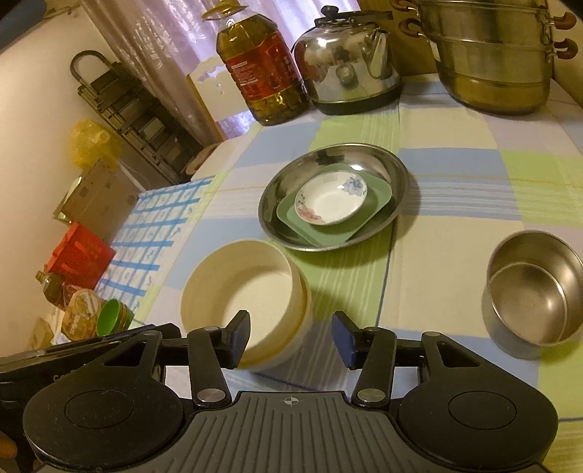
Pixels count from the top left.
Input: At which pixel can you see a steel kettle, and how far away, in centimeters? Don't guess: give "None" if it isn't shown.
Output: (346, 61), 44.3 cm
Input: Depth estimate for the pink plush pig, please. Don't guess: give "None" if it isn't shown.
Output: None
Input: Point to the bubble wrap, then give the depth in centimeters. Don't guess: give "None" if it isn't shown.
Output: None
Input: I'd like to know the distance between the steel plate near (400, 170) and the spot at (169, 95). Don't guess: give "None" if it isn't shown.
Output: Looks like 219.4 cm.
Input: Which is the more distant of the spot at (331, 198) and the spot at (137, 212)?
Output: That would be the spot at (137, 212).
Input: From this vantage point, how far off is the small floral white dish? Don't guess: give "None" if it isn't shown.
Output: Its depth is about 38.9 cm.
Input: Depth to the green square plate, please. Don't guess: give "None" if it isn't shown.
Output: It's roughly 35.4 cm from the lens.
